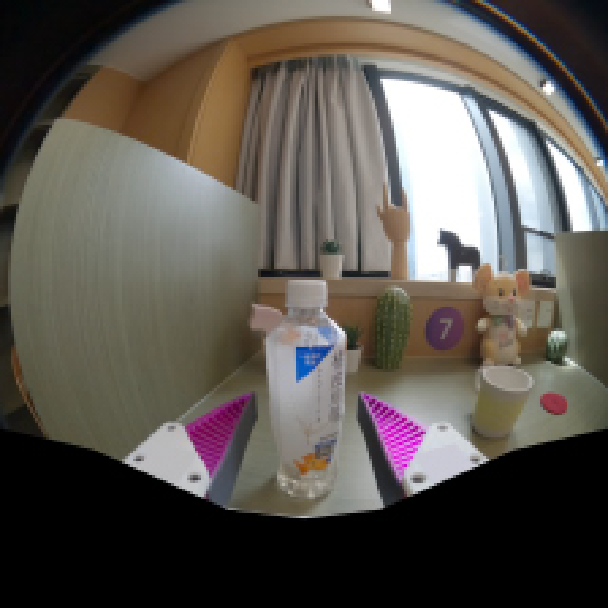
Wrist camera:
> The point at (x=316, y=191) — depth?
The camera is separated from the point at (x=316, y=191) by 83.0 centimeters.
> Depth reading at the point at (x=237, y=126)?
In this image, the depth of the point at (x=237, y=126) is roughly 87.6 centimeters.
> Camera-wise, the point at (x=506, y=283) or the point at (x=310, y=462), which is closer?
Looking at the point at (x=506, y=283) and the point at (x=310, y=462), what sits nearer the lens is the point at (x=310, y=462).
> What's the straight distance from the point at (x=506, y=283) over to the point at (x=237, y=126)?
The point at (x=506, y=283) and the point at (x=237, y=126) sit about 123.9 centimeters from each other.
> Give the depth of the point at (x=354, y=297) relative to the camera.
The camera is separated from the point at (x=354, y=297) by 58.0 centimeters.
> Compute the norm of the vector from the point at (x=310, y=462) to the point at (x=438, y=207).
The actual distance between the point at (x=310, y=462) and the point at (x=438, y=207) is close to 128.0 centimeters.
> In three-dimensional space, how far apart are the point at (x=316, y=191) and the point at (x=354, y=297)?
The direct distance between the point at (x=316, y=191) and the point at (x=354, y=297) works out to 48.5 centimeters.
